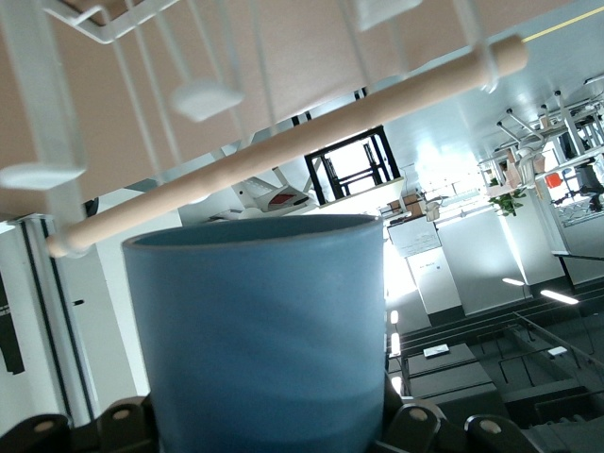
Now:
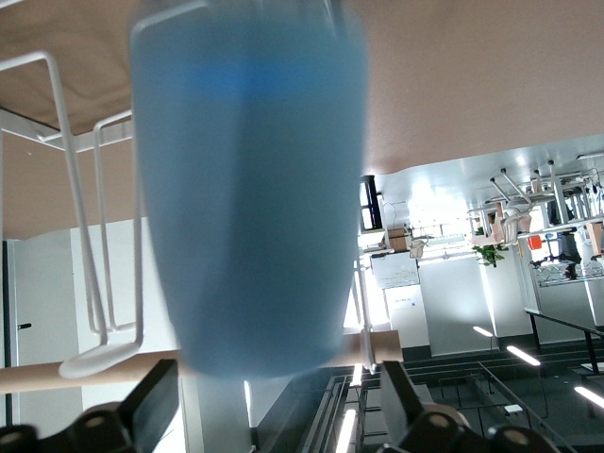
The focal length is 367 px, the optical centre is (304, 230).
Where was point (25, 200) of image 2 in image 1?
hidden
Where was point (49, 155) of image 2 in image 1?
[79, 63]
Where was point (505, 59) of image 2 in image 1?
out of view
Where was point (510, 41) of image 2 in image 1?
out of view
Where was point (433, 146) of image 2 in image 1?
[459, 19]
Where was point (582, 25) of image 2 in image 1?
out of view
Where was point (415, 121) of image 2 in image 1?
out of view
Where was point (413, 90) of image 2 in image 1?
out of view
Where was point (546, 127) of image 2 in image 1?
out of view
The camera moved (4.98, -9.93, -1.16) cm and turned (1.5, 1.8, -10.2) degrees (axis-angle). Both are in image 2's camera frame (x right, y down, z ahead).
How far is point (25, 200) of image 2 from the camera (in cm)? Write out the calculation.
Same point in image 1: hidden, so can't triangulate
Estimated depth ≈ 43.0 cm
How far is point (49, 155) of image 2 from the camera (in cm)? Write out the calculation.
Same point in image 1: (79, 63)
Lens distortion: small
With the camera's turn undone = (79, 63) rotated by (-1.5, -1.8, 10.2) degrees = (99, 33)
Shift in y = 33 − 155 = -122 px
Pixels from centre = 33 − 230 = -197 px
Depth = (focal length × move down − pixels from centre × move ahead) ÷ shift = (367 × (-9.93) − (-197) × (-1.16)) ÷ (-122) = (-3644.31 − 228.52) ÷ (-122) = -3872.83 ÷ (-122) = 31.7 cm
